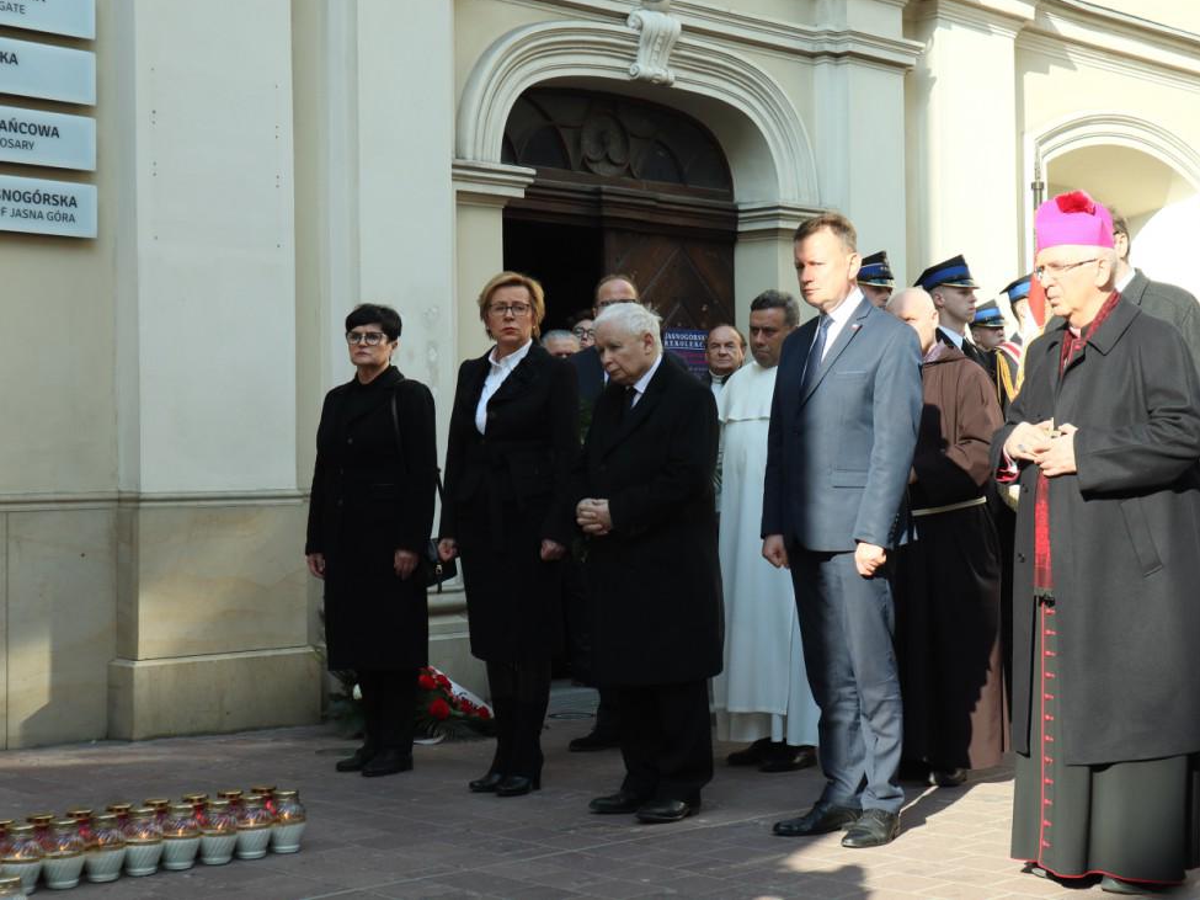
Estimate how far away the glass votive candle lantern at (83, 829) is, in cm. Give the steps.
Edge pixels: (82, 808), (82, 846)
True size ≈ 11.3 cm
Size in pixels = 846 - 808 = 38 px
Focal length ≈ 1720 px
Distance = focal length * true size / size in pixels = 1720 * 11.3 / 38 = 511.5 cm
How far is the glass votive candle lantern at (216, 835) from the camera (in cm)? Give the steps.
Edge pixels: (219, 796), (217, 865)
True size ≈ 21.0 cm
Size in pixels = sqrt((219 - 217)^2 + (865 - 796)^2) = 69 px
Distance = focal length * true size / size in pixels = 1720 * 21.0 / 69 = 523.5 cm
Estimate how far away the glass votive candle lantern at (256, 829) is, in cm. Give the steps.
Edge pixels: (257, 792), (251, 859)
True size ≈ 20.9 cm
Size in pixels = sqrt((257 - 251)^2 + (859 - 792)^2) = 67 px
Distance = focal length * true size / size in pixels = 1720 * 20.9 / 67 = 536.5 cm
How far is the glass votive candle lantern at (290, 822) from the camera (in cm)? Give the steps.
Edge pixels: (291, 789), (286, 854)
True size ≈ 20.3 cm
Size in pixels = sqrt((291 - 286)^2 + (854 - 789)^2) = 65 px
Distance = focal length * true size / size in pixels = 1720 * 20.3 / 65 = 537.2 cm
